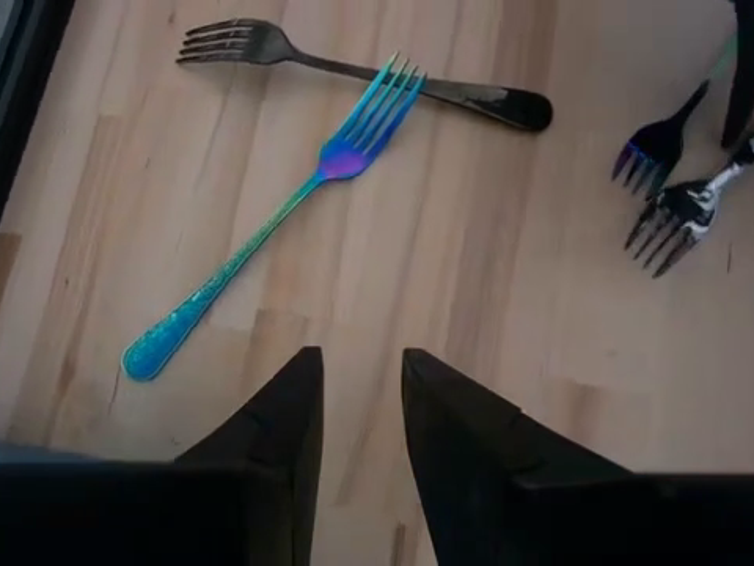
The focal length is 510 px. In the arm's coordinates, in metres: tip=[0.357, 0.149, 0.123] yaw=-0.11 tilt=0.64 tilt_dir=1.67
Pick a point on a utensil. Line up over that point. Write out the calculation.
Utensil: pixel (242, 40)
Going straight down, the gripper lands at: (394, 406)
Gap right in the image ≈ -0.073 m
Gap up in the image ≈ 0.189 m
Image right, in the arm's axes = (cos(yaw), sin(yaw)) = (cos(-0.11), sin(-0.11)) = (0.994, -0.110)
Image up, in the arm's axes = (-sin(yaw), cos(yaw)) = (0.110, 0.994)
Move = gap right * image right + gap up * image up = -0.073 * (0.994, -0.110) + 0.189 * (0.110, 0.994) = (-0.052, 0.196) m
Goal = tip + move = (0.357, 0.149) + (-0.052, 0.196) = (0.305, 0.345) m
Distance to move = sqrt((-0.052)^2 + 0.196^2) = 0.203 m
Lined up before moving (within 0.02 m)? 0.203 >= 0.02, so no
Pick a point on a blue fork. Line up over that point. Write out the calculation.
Blue fork: pixel (358, 142)
Going straight down, the gripper lands at: (394, 406)
Gap right in the image ≈ -0.013 m
Gap up in the image ≈ 0.131 m
Image right, in the arm's axes = (cos(yaw), sin(yaw)) = (cos(-0.11), sin(-0.11)) = (0.994, -0.110)
Image up, in the arm's axes = (-sin(yaw), cos(yaw)) = (0.110, 0.994)
Move = gap right * image right + gap up * image up = -0.013 * (0.994, -0.110) + 0.131 * (0.110, 0.994) = (0.001, 0.132) m
Goal = tip + move = (0.357, 0.149) + (0.001, 0.132) = (0.358, 0.281) m
Distance to move = sqrt(0.001^2 + 0.132^2) = 0.132 m
Lined up before moving (within 0.02 m)? 0.132 >= 0.02, so no
